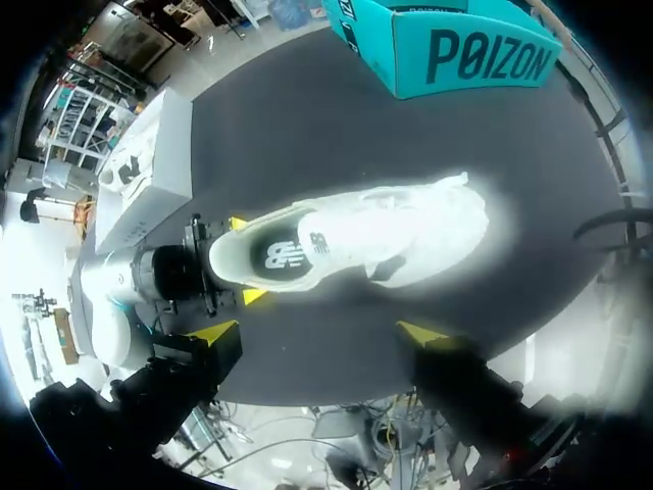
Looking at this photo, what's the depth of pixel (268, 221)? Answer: 21.2 cm
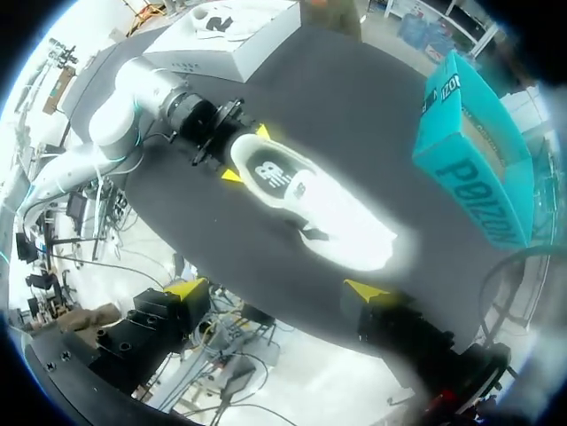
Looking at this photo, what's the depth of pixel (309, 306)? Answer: 31.9 cm
